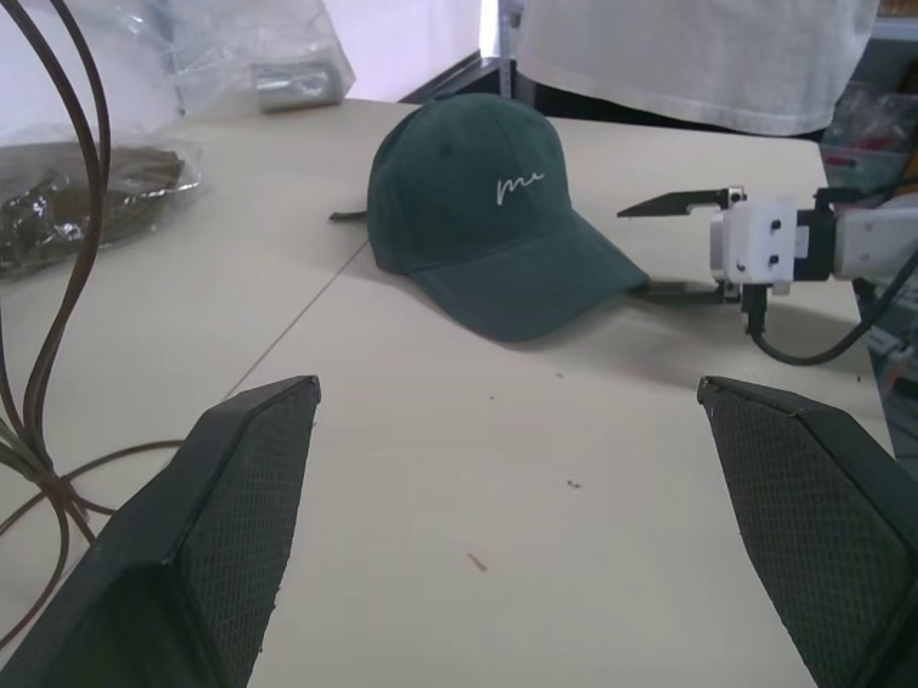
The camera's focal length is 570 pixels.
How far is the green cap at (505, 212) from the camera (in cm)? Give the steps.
Real size: about 14.4 cm
Opposite edges: (406, 274), (565, 175)
Apparent size = sqrt((565 - 406)^2 + (274 - 175)^2) = 187 px
Distance = focal length * real size / apparent size = 570 * 14.4 / 187 = 43.9 cm
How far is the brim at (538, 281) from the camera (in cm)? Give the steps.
Real size: about 13.8 cm
Opposite edges: (449, 314), (620, 251)
Apparent size = sqrt((620 - 449)^2 + (314 - 251)^2) = 182 px
Distance = focal length * real size / apparent size = 570 * 13.8 / 182 = 43.2 cm
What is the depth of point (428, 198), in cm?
41.1
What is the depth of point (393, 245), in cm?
43.4
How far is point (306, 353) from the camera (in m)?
0.384
